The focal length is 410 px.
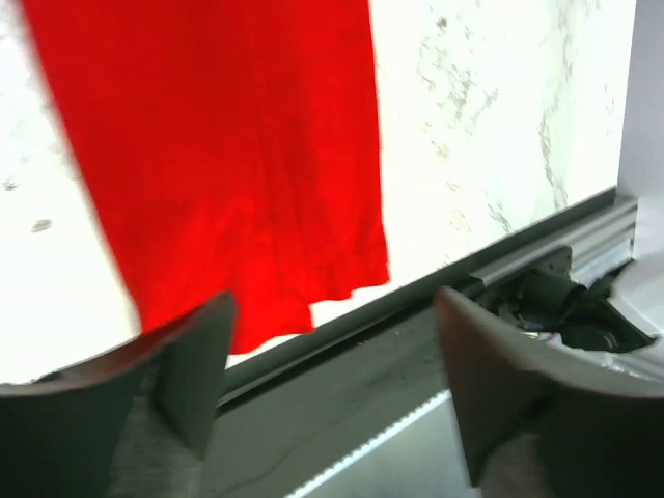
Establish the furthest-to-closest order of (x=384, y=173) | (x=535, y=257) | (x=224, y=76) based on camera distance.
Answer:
(x=535, y=257) > (x=384, y=173) > (x=224, y=76)

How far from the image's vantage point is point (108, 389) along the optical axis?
0.216 feet

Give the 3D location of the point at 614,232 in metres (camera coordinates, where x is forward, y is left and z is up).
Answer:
(0.626, -0.431, 0.028)

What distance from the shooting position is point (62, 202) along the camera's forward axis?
0.753ft

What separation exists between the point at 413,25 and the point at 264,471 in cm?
39.9

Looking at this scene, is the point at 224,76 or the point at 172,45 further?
the point at 224,76

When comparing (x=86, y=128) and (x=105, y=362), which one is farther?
(x=86, y=128)

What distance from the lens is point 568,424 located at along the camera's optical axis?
0.062 m

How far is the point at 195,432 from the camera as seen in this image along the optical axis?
0.105 meters

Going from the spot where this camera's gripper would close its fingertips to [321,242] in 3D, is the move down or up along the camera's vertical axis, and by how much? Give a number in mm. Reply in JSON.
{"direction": "up", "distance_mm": 25}

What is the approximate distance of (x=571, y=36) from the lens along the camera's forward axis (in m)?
0.455

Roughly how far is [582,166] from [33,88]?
581 mm

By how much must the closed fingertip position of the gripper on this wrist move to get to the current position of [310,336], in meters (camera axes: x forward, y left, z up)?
(0.202, 0.022, -0.056)

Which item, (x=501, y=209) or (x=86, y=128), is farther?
(x=501, y=209)

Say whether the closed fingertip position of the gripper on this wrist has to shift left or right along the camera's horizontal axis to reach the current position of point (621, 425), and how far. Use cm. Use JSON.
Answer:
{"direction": "right", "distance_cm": 3.7}

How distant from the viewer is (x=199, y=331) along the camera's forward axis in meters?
0.108

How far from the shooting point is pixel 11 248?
222mm

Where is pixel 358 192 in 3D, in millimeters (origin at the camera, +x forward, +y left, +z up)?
(336, -17, 48)

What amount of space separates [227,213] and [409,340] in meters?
0.236

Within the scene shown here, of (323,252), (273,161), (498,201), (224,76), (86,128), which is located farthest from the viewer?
(498,201)

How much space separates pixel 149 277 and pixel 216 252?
45 millimetres

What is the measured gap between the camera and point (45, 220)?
22.7 cm

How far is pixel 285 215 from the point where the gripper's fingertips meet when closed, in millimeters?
164

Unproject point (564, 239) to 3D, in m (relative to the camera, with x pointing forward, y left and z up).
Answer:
(0.547, -0.308, 0.016)

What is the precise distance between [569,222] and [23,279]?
601 mm

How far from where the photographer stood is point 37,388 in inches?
2.50

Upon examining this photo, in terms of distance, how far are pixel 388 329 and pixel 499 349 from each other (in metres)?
0.315
